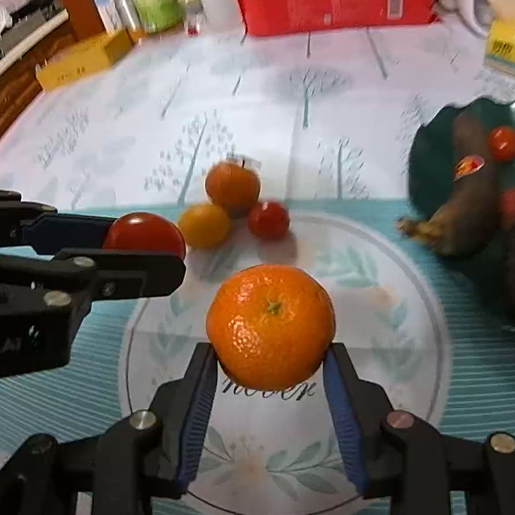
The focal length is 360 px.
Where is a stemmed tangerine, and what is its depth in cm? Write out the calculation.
Location: (232, 186)
Edges: (217, 205), (249, 166)
Span in pixels = sqrt((249 - 217)**2 + (205 - 166)**2) = 50 px
True span ~ 3.4 cm
Distance from the camera = focal length * true span / span in pixels = 360 * 3.4 / 50 = 24.5 cm
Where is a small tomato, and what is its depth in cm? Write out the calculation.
Location: (269, 219)
Edges: (247, 221), (290, 221)
Span in pixels = 290 - 247 = 43 px
True span ~ 2.8 cm
Distance from the camera = focal length * true span / span in pixels = 360 * 2.8 / 43 = 23.4 cm
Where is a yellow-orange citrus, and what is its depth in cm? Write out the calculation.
Location: (203, 224)
Edges: (194, 203), (216, 247)
Span in pixels = sqrt((216 - 194)**2 + (247 - 203)**2) = 49 px
True span ~ 3.3 cm
Distance from the camera = focal length * true span / span in pixels = 360 * 3.3 / 49 = 24.2 cm
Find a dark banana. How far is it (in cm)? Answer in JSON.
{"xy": [472, 203], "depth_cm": 17.9}
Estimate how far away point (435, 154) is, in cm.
23.0
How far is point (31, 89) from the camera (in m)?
1.166
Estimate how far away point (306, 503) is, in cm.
14.9
